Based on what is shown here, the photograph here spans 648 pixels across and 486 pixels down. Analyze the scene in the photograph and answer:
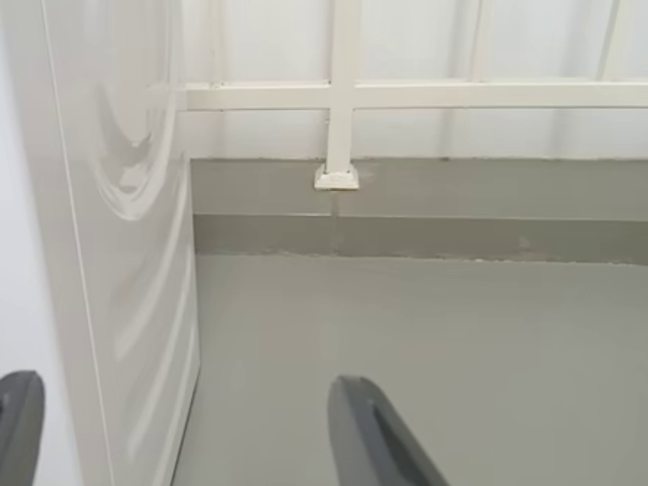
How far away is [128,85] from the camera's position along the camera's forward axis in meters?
0.494

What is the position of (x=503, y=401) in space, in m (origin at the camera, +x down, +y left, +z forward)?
(0.183, -0.201, 0.892)

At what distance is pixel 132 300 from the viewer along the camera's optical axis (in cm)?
52.8

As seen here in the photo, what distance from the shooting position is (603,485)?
773 millimetres

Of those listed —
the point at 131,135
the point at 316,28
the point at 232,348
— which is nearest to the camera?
the point at 131,135

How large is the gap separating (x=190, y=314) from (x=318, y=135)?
584mm

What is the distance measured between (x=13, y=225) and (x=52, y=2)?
0.377ft

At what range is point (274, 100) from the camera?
115.5 cm

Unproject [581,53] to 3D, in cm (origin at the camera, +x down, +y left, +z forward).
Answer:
(-28.7, -38.0, 121.6)

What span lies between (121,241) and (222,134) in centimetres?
82.0

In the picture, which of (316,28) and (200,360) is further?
(316,28)

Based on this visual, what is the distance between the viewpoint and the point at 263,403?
33.97 inches

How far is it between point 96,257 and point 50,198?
85mm

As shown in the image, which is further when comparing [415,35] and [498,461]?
[415,35]

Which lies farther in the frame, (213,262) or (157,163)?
(213,262)

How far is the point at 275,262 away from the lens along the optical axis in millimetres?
1186

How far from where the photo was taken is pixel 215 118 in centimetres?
126.9

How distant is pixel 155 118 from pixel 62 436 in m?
0.285

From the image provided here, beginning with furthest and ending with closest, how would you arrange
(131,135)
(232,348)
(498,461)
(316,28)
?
(316,28), (232,348), (498,461), (131,135)

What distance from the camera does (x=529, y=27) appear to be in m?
1.194

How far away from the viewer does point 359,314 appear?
1.054 m

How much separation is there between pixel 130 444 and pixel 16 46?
1.079ft

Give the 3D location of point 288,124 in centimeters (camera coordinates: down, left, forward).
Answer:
(-20.6, 6.3, 128.2)
